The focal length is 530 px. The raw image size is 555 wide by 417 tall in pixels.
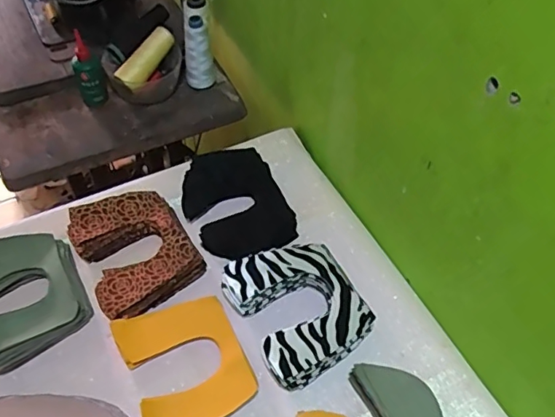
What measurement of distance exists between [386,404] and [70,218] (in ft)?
1.476

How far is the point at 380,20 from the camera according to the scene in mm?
555

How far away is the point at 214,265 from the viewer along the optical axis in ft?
2.268

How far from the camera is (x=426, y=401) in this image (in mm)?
537

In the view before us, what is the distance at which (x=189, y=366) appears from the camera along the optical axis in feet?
1.903

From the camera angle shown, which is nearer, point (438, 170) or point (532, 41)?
point (532, 41)

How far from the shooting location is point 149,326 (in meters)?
0.596

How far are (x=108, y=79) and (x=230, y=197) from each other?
303mm

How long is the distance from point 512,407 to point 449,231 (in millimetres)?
196

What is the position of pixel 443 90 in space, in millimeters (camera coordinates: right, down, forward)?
(152, -108, 516)

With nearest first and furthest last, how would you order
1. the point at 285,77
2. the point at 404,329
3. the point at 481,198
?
the point at 481,198
the point at 404,329
the point at 285,77

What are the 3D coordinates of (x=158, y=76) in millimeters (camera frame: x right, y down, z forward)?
(-192, -209, 863)

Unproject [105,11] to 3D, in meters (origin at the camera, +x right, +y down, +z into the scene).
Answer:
(-0.290, -0.329, 0.909)

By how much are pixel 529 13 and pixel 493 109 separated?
3.22 inches

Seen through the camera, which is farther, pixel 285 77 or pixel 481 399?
pixel 285 77

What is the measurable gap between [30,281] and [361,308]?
0.410m

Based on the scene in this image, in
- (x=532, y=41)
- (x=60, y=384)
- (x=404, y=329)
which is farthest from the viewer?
(x=404, y=329)

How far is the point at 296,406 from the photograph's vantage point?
1.859ft

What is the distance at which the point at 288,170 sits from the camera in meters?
0.783

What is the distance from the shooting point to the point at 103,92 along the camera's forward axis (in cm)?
85.3

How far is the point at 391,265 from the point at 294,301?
0.445 feet

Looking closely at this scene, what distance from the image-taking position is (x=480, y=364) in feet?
1.928
